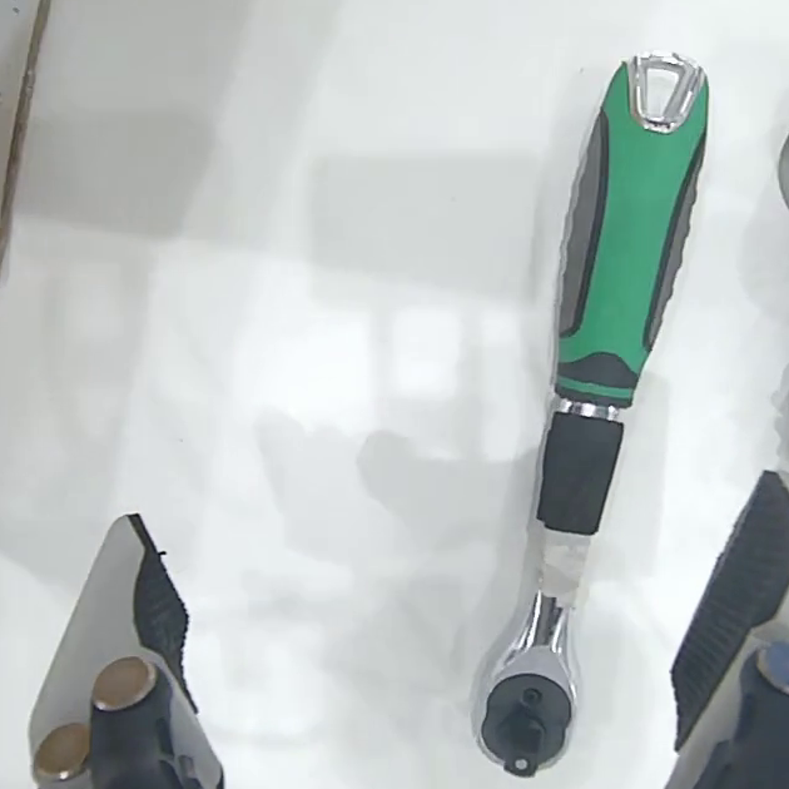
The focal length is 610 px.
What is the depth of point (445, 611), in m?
0.197
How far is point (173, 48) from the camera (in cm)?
17.0
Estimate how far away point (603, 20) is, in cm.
15.7
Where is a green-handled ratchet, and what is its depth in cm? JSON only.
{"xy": [646, 147], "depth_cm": 13.0}
